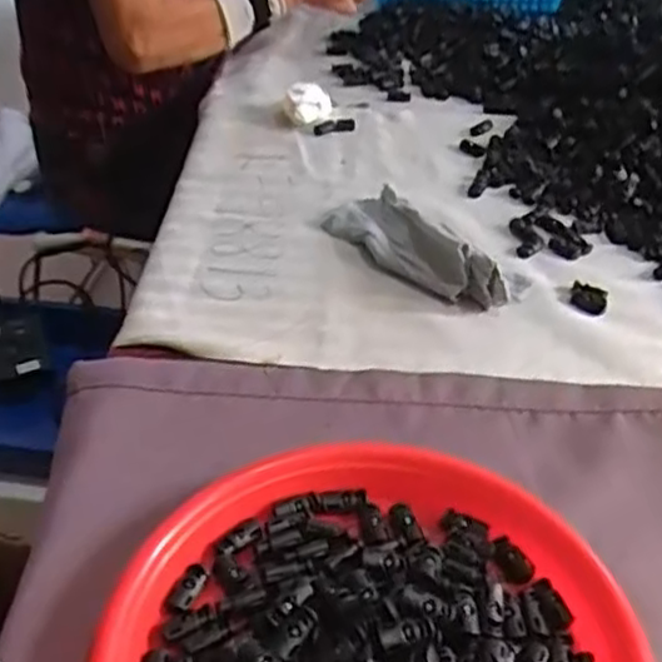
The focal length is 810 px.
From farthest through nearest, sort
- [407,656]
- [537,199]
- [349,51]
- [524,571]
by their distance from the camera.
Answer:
[349,51]
[537,199]
[524,571]
[407,656]

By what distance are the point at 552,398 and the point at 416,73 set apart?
0.578m

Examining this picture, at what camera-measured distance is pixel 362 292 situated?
64.3cm

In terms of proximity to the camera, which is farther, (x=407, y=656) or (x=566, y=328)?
(x=566, y=328)

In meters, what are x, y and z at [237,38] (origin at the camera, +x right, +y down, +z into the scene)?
(-0.111, -0.345, 0.974)

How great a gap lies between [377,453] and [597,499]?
0.446 feet

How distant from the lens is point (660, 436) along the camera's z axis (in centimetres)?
51.3

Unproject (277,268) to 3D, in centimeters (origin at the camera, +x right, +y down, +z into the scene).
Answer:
(-4.5, -5.2, 67.5)

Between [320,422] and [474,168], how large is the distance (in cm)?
38.0

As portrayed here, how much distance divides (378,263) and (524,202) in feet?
0.563

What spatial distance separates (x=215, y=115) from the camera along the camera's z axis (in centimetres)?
87.8

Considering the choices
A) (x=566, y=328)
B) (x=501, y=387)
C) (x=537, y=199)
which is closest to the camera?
(x=501, y=387)

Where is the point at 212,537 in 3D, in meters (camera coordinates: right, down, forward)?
(-0.066, 0.114, 0.444)

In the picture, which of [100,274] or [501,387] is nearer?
[501,387]

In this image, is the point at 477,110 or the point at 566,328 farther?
the point at 477,110

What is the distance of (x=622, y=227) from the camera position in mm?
715

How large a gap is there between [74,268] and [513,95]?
0.620 metres

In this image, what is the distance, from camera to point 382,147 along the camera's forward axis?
32.71 inches

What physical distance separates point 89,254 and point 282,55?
0.370m

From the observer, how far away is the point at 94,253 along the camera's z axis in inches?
43.99

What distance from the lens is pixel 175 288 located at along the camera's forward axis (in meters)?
0.647

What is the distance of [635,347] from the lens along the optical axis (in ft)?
1.975

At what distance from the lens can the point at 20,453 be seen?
0.863 m
